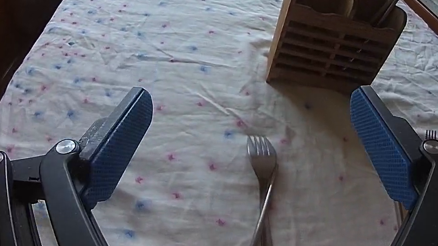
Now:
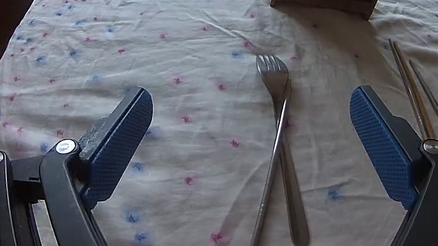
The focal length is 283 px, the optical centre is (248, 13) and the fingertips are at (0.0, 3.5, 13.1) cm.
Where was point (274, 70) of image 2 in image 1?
[263, 153]
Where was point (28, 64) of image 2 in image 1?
[26, 117]
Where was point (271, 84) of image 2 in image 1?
[259, 168]
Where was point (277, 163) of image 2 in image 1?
[257, 241]
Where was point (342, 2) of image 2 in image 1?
[337, 84]
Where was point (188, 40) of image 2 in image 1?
[184, 115]
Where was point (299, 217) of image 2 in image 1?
out of view
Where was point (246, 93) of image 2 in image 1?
[235, 175]
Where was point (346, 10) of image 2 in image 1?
[340, 90]
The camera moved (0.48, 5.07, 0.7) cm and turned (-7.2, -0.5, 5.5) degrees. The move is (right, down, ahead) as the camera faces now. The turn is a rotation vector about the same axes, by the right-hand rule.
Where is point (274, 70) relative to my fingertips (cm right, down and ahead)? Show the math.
In image 1: (263, 153)
Lens distortion: too large to triangulate
Estimated depth ≈ 25.9 cm
Right of the camera = (x - centre x) × depth / focal length = (274 - 248) × 25.9 / 283 = 2.4 cm
Down from the camera = (y - centre y) × depth / focal length = (70 - 13) × 25.9 / 283 = 5.2 cm
From the fingertips = (right, down, depth) - fingertips = (2.4, 5.2, 25.9) - (0.0, 3.5, 13.1) = (2.4, 1.7, 12.8) cm
Would closing now pinch that exact spot? no
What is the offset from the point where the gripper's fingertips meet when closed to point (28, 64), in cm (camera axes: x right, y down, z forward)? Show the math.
In image 1: (26, 117)
Lens distortion: too large to triangulate
Estimated depth ≈ 22.1 cm
Right of the camera ≈ -22.5 cm
Down from the camera ≈ 5.2 cm
From the fingertips = (right, down, depth) - fingertips = (-22.5, 5.2, 22.1) - (0.0, 3.5, 13.1) = (-22.5, 1.7, 9.0) cm
Would closing now pinch that exact spot? no
